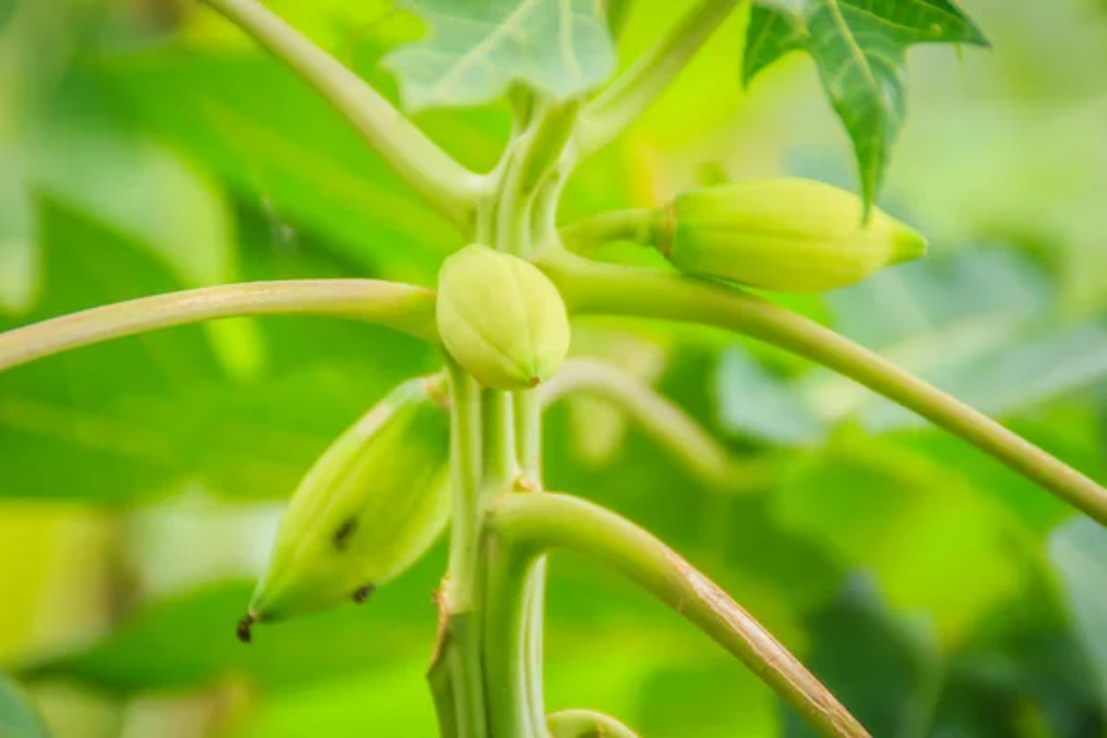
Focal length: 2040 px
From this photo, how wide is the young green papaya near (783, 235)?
3.2 cm
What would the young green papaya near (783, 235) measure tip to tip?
7.8 cm
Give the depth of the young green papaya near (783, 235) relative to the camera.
58.7 cm
